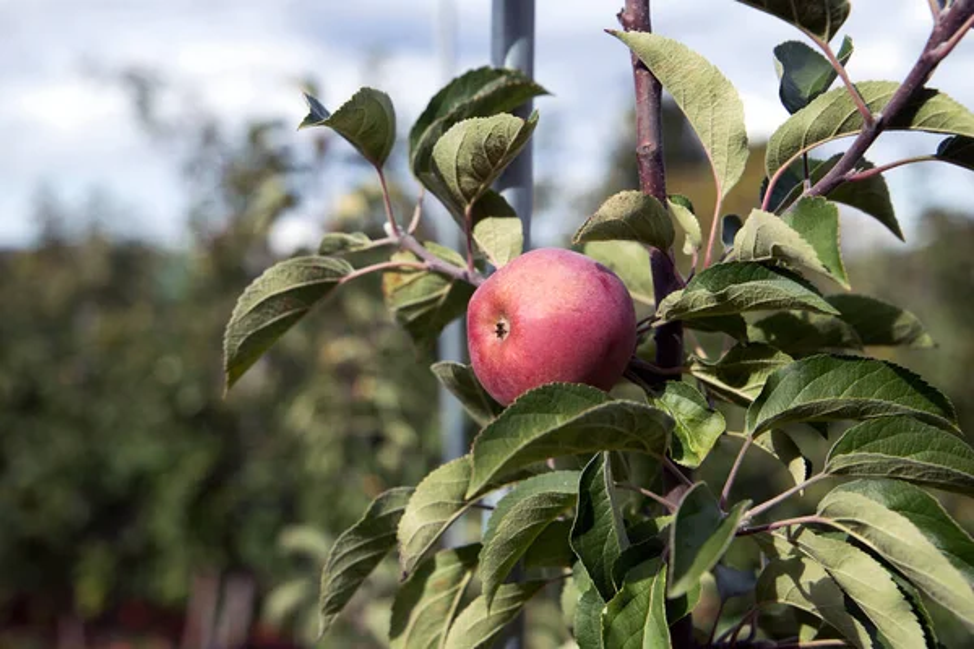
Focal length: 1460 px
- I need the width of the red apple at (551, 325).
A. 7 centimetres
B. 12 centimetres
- A.
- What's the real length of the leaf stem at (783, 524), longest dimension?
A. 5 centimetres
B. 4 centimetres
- B.
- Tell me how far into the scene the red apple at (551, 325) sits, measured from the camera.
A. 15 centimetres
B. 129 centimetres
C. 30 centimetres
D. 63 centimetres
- D.
